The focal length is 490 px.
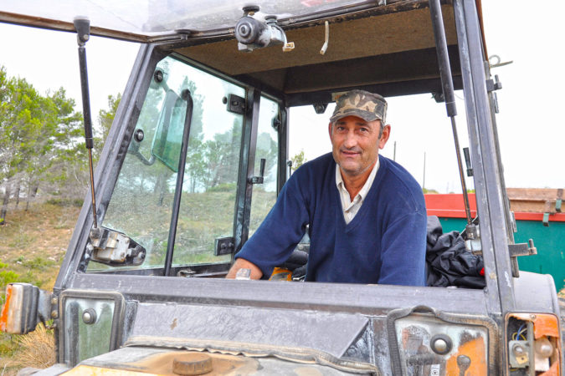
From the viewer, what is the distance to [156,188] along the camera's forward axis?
273 cm

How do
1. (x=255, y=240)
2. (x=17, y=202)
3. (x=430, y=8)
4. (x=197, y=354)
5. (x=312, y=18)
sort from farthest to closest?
(x=17, y=202) → (x=255, y=240) → (x=312, y=18) → (x=430, y=8) → (x=197, y=354)

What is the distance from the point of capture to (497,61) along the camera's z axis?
8.53ft

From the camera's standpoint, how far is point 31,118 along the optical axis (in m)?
18.2

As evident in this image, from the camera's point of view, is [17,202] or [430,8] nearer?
[430,8]

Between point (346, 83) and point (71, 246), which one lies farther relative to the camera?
point (346, 83)

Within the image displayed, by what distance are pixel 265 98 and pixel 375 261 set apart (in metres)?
1.74

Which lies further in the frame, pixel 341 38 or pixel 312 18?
pixel 341 38

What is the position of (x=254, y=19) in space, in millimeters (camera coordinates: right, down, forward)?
(-104, -633, 1849)

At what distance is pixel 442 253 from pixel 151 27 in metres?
1.85

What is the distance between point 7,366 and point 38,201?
18.7m

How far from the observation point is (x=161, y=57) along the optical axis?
2.57 metres

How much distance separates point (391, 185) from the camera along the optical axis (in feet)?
7.91

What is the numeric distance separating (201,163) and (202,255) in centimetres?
58

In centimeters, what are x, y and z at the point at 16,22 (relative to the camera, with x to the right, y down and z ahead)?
(-112, -70, 207)

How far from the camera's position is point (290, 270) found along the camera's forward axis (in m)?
3.50

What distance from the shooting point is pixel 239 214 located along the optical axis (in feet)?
11.2

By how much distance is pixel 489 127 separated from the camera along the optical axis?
1668 mm

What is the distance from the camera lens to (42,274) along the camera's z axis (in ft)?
42.6

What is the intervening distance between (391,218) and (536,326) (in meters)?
0.96

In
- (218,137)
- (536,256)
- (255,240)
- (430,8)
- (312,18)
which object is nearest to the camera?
(430,8)

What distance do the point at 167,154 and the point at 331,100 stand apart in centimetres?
142

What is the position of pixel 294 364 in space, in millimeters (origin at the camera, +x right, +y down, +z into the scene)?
(33, 494, 1374)
